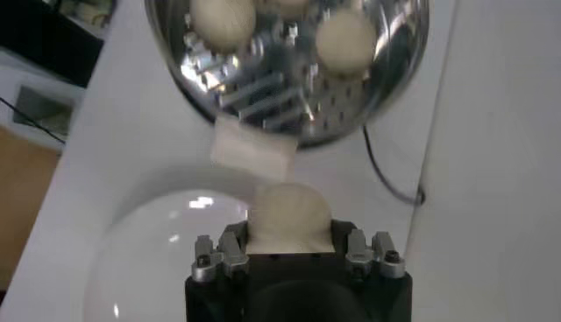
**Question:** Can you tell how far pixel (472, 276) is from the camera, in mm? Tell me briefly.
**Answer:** 375 mm, roughly.

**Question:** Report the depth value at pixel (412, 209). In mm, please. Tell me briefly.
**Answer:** About 528 mm from the camera.

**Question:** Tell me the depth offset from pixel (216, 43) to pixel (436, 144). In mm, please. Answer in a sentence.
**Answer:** I'd say 209 mm.

